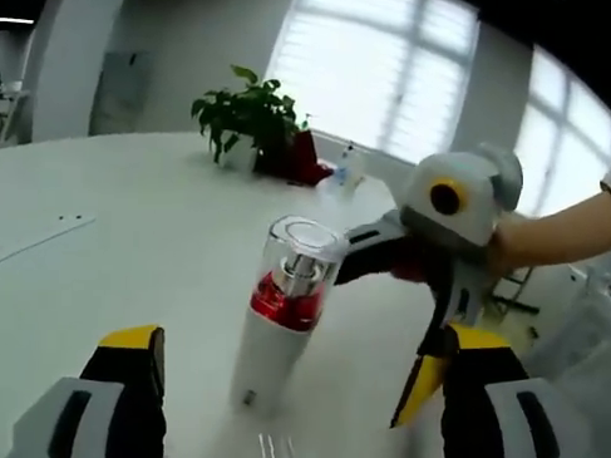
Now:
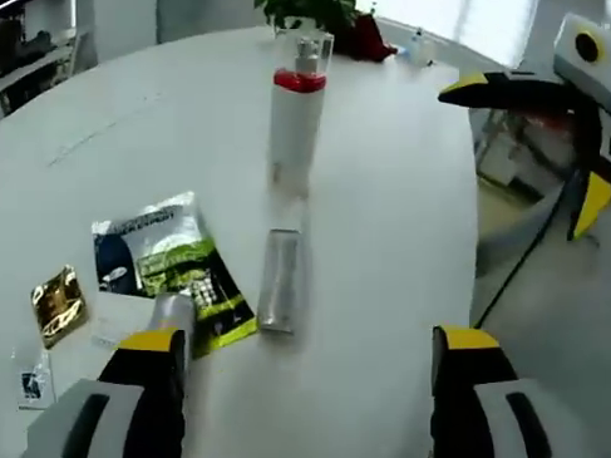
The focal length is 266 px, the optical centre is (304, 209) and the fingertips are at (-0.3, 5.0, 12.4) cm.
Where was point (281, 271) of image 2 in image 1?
out of view
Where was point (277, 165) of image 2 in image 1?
[252, 391]
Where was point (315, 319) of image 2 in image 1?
out of view
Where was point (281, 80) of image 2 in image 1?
[262, 307]
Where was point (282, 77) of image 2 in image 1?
[264, 302]
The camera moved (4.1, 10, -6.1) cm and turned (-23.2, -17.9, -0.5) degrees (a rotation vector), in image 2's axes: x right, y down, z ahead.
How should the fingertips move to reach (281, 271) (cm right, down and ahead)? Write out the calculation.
Same point in image 1: out of view, so can't triangulate
Estimated depth ≈ 18.6 cm
Right of the camera ≈ -1.6 cm
Down from the camera ≈ 4.5 cm
Offset = (right, down, depth) − fingertips = (-1.6, 4.5, 18.6) − (-0.3, 5.0, 12.4) = (-1.3, -0.5, 6.2) cm
Is that point where the fingertips would close? no
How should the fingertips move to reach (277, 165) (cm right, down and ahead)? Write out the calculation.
Same point in image 1: (252, 391)
Lens distortion: too large to triangulate
Estimated depth ≈ 25.3 cm
Right of the camera = (x − centre x) × depth ÷ focal length = (277 − 304) × 25.3 ÷ 266 = -2.6 cm
Down from the camera = (y − centre y) × depth ÷ focal length = (165 − 209) × 25.3 ÷ 266 = -4.2 cm
Offset = (right, down, depth) − fingertips = (-2.6, -4.2, 25.3) − (-0.3, 5.0, 12.4) = (-2.3, -9.2, 12.9) cm
Is that point where the fingertips would close? no
